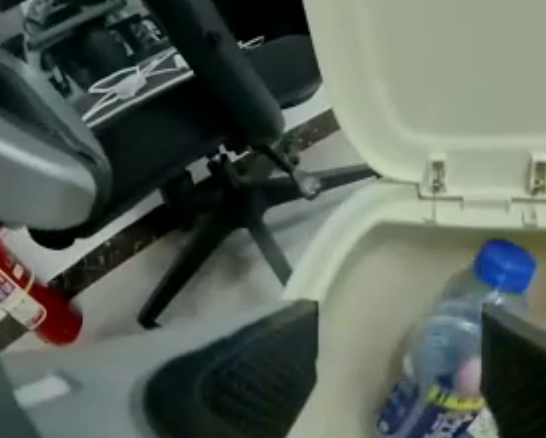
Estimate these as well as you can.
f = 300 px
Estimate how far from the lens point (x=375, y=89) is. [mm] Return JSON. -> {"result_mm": 169}
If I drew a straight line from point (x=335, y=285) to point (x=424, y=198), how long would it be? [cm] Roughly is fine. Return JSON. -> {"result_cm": 8}
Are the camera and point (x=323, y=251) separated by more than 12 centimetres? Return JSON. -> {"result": true}
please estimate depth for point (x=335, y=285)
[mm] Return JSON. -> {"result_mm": 195}
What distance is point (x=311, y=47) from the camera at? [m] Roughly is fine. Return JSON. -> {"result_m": 0.43}
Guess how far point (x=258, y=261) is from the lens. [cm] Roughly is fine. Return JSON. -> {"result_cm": 81}
